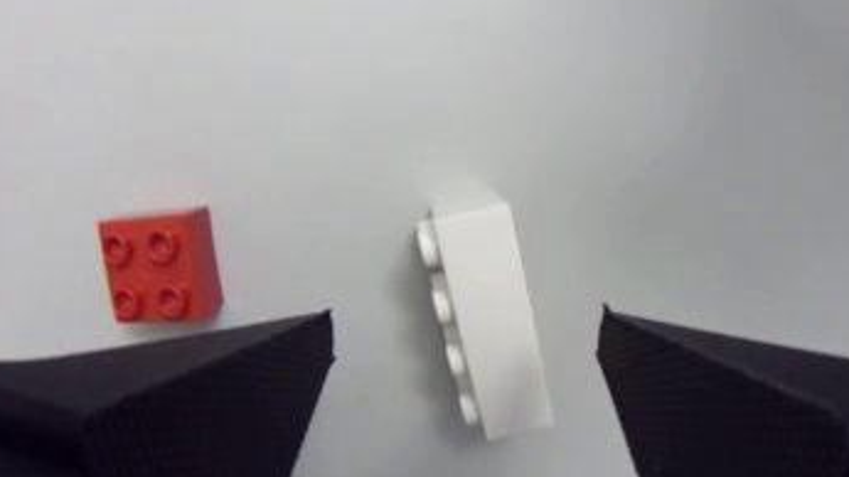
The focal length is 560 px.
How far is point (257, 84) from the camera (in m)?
0.16
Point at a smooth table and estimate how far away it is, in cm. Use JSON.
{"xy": [439, 1], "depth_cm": 16.0}
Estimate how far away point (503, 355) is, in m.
0.15
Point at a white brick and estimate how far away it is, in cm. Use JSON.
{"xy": [493, 308], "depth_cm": 14.7}
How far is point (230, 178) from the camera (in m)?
0.16
